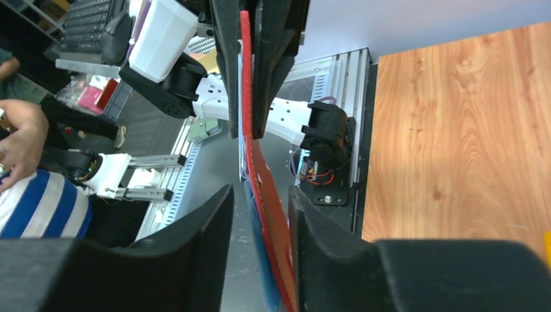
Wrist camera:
What distance is pixel (72,92) from the camera at? In inches, please. Roughly is fine.
Approximately 126 inches.

Please tell me the depth of pixel (90,210) as seen from the camera. In inches, please. Roughly is fine.
Approximately 39 inches.

please estimate depth for pixel (517,55)
In inches, please. Roughly is fine.
Approximately 20 inches.

Please report how much more distance separates the camera from pixel (25,148) than from pixel (387,23). In inches, please. Roughly is fine.
Approximately 8 inches.

